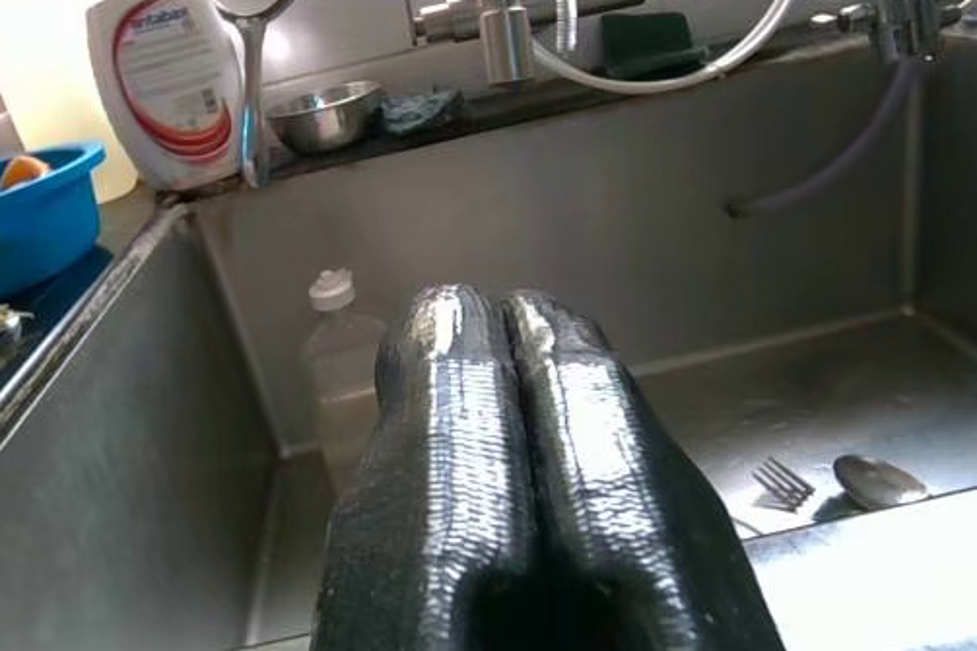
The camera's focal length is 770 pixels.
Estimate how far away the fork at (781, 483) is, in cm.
48.6
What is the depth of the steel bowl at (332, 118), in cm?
54.5
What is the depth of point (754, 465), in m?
0.514
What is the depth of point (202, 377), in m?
0.488
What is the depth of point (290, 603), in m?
0.484
